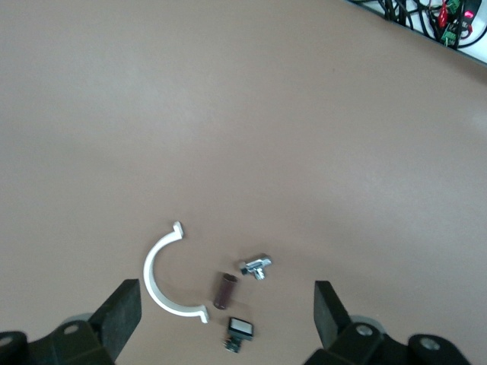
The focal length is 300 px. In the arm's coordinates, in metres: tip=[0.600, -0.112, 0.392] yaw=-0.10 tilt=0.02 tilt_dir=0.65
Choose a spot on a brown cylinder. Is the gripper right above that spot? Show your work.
Brown cylinder: at (229, 280)
Where the gripper would land: (237, 203)
Error right in the image ≈ -0.017 m
Error up in the image ≈ -0.143 m
Image right, in the arm's axes = (cos(yaw), sin(yaw)) = (cos(-0.10), sin(-0.10)) = (0.995, -0.100)
Image up, in the arm's axes = (-sin(yaw), cos(yaw)) = (0.100, 0.995)
Move = error right · image right + error up · image up = -0.017 · (0.995, -0.100) + (-0.143) · (0.100, 0.995) = (-0.031, -0.141) m
Target = tip + move = (0.600, -0.112) + (-0.031, -0.141) = (0.569, -0.253) m
Length of the move = √((-0.031)² + (-0.141)²) = 0.144 m
Lined up (within 0.02 m)? 0.144 ≥ 0.02, so no
